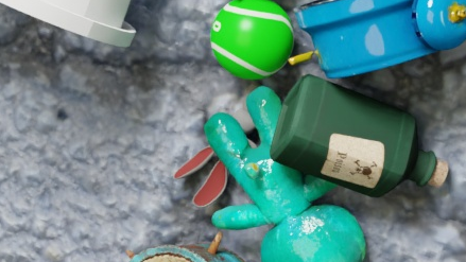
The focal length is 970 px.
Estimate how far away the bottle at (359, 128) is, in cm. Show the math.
Endpoints: (280, 110), (446, 176)
Real size ≈ 13.5 cm
Apparent size = √((446 - 280)² + (176 - 110)²) = 179 px
Depth = focal length · real size / apparent size = 970 · 13.5 / 179 = 73.2 cm
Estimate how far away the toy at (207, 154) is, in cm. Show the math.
Endpoints: (244, 98), (176, 178)
Real size ≈ 8.6 cm
Apparent size = √((244 - 176)² + (178 - 98)²) = 105 px
Depth = focal length · real size / apparent size = 970 · 8.6 / 105 = 79.4 cm
